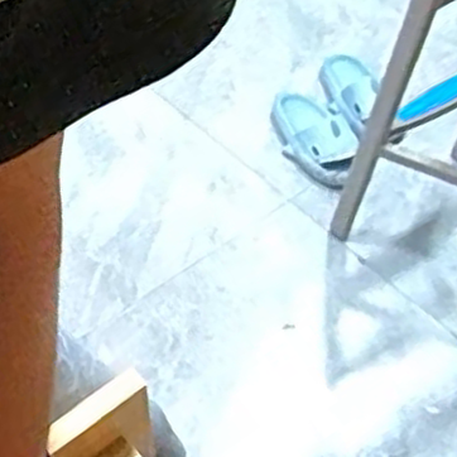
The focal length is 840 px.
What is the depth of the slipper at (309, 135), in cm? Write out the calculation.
Edge pixels: (270, 114), (351, 160)
True span parallel to the image plane: about 18.4 cm
Span in the image = sqrt((351 - 270)^2 + (160 - 114)^2) = 93 px
Distance from the camera = focal length * true span / span in the image = 840 * 18.4 / 93 = 166.2 cm
